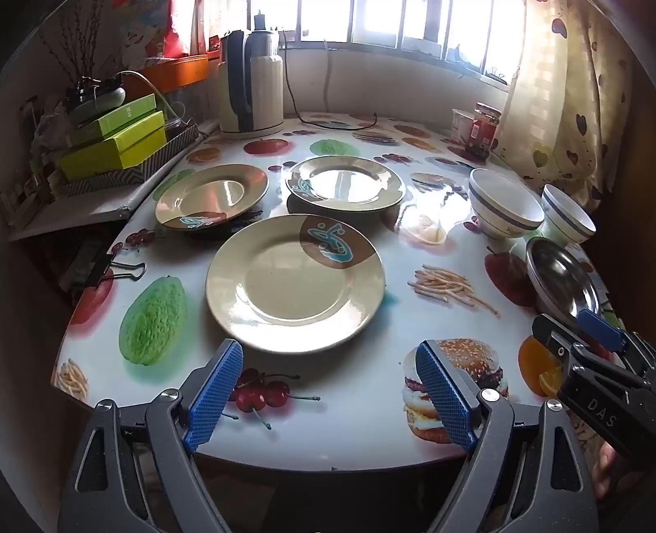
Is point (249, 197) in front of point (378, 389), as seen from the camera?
No.
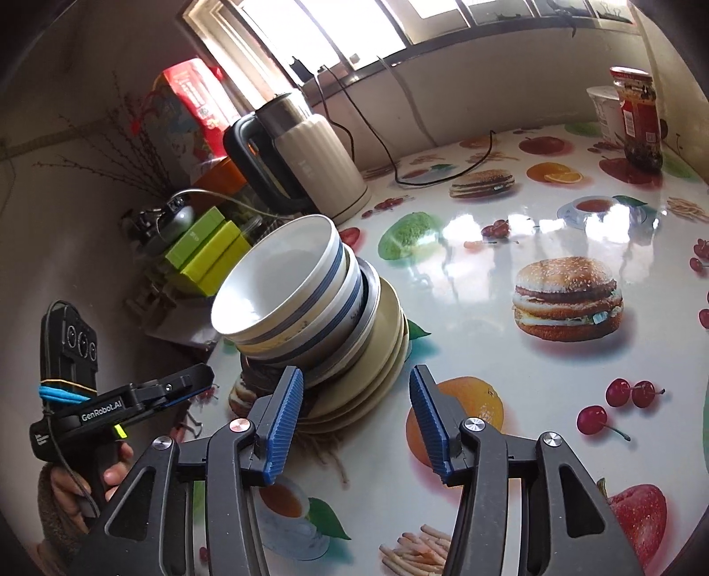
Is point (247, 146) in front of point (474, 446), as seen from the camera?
No.
